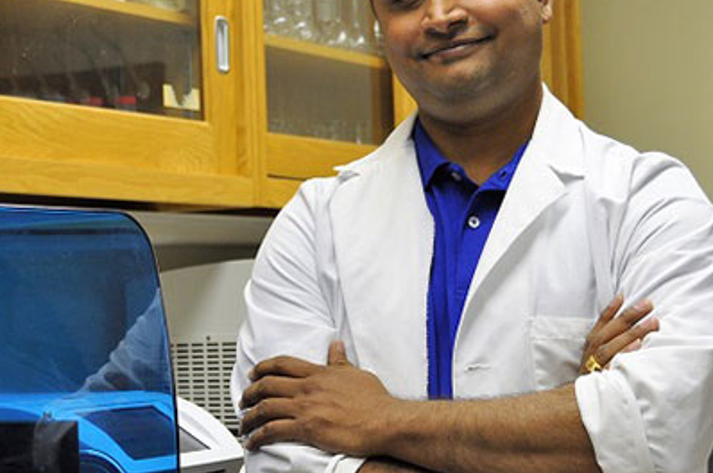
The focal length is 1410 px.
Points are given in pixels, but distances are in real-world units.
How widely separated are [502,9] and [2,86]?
71cm

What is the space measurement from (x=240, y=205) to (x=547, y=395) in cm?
92

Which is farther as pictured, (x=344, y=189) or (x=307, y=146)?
(x=307, y=146)

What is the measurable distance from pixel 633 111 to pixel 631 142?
0.07 metres

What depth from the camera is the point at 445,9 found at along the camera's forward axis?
162 centimetres

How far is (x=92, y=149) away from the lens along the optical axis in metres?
2.02

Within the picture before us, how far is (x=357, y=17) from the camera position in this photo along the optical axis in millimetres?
2660

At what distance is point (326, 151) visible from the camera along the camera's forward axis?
2.47 meters

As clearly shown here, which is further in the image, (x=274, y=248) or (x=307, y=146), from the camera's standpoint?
(x=307, y=146)

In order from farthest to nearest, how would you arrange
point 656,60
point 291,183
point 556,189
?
point 656,60
point 291,183
point 556,189

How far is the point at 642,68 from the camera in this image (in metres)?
3.40

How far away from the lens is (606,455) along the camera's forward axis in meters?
1.39

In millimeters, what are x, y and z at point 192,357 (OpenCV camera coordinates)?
(-278, 205, 2379)

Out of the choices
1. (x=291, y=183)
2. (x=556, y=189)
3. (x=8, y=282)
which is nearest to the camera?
(x=8, y=282)

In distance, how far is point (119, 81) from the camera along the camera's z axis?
213cm

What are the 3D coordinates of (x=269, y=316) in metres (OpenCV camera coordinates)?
(-0.10, 0.09, 1.64)

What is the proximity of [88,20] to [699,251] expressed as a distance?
1.05 metres

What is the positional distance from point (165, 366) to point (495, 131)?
1.79 feet

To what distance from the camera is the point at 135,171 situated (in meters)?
2.06

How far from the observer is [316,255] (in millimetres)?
1686

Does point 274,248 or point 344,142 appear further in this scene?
point 344,142

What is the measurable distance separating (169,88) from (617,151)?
0.82 meters

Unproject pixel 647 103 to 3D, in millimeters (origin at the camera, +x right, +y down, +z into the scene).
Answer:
(700, -320, 3392)
